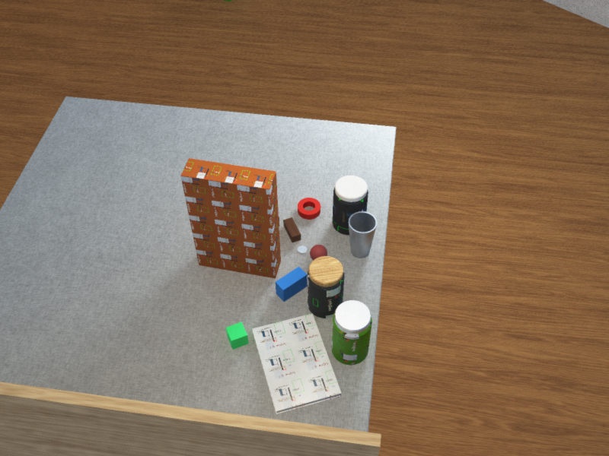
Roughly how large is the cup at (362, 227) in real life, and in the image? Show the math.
Actual size ≈ 11.5 cm
Endpoints: (362, 211), (362, 258)
Size in pixels = 258 − 211 = 47 px
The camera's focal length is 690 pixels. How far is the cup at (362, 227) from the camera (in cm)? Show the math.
Depth = focal length × actual size ÷ size in pixels = 690 × 11.5 ÷ 47 = 168.8 cm
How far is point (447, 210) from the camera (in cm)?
296.5
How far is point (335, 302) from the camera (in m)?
1.530
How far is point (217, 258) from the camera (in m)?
1.637
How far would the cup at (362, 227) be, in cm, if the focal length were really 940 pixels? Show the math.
Depth = focal length × actual size ÷ size in pixels = 940 × 11.5 ÷ 47 = 230.0 cm
